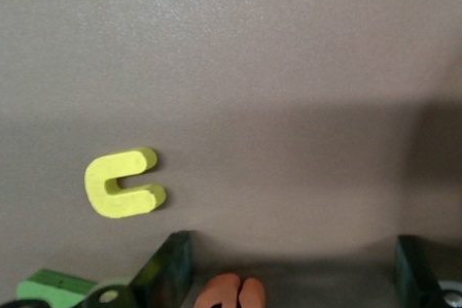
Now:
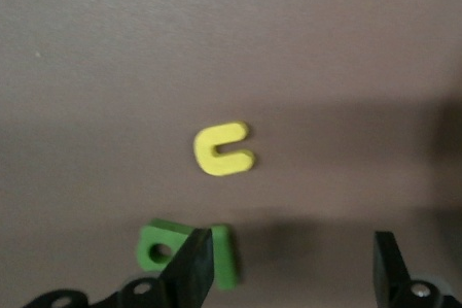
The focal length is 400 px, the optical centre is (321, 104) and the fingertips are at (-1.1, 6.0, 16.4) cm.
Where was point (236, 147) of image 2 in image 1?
[140, 181]
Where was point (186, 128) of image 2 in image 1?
[80, 156]
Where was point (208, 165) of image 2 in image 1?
[103, 205]
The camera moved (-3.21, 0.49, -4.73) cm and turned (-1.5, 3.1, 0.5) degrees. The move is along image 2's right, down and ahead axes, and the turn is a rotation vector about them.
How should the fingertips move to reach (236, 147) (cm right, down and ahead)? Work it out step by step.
Match in image 1: (140, 181)
Lens distortion: small
With the camera's turn undone = (140, 181) rotated by (1.5, -3.1, -0.5) degrees = (115, 174)
Parallax in x = 115 − 236 = -121 px
Pixels from centre = 115 − 321 = -206 px
Depth = (focal length × move right − pixels from centre × move ahead) / parallax = (400 × (-3.21) − (-206) × (-4.73)) / (-121) = (-1284 − 974.38) / (-121) = -2258.38 / (-121) = 18.7 cm
Right of the camera = (x − centre x) × depth / focal length = (236 − 321) × 18.7 / 400 = -4.0 cm
Down from the camera = (y − centre y) × depth / focal length = (147 − 104) × 18.7 / 400 = 2.0 cm
From the fingertips = (right, down, depth) − fingertips = (-4.0, 2.0, 18.7) − (-1.1, 6.0, 16.4) = (-2.9, -4.0, 2.3) cm
If I closed now, would that point be between the fingertips? no
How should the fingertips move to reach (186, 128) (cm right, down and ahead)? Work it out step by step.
Match in image 1: (80, 156)
Lens distortion: small
With the camera's turn undone = (80, 156) rotated by (1.5, -3.1, -0.5) degrees = (51, 149)
Parallax in x = 51 − 186 = -135 px
Pixels from centre = 51 − 321 = -270 px
Depth = (focal length × move right − pixels from centre × move ahead) / parallax = (400 × (-3.21) − (-270) × (-4.73)) / (-135) = (-1284 − 1277.1) / (-135) = -2561.1 / (-135) = 19.0 cm
Right of the camera = (x − centre x) × depth / focal length = (186 − 321) × 19.0 / 400 = -6.4 cm
Down from the camera = (y − centre y) × depth / focal length = (128 − 104) × 19.0 / 400 = 1.1 cm
From the fingertips = (right, down, depth) − fingertips = (-6.4, 1.1, 19.0) − (-1.1, 6.0, 16.4) = (-5.3, -4.9, 2.6) cm
If I closed now, would that point be between the fingertips? no
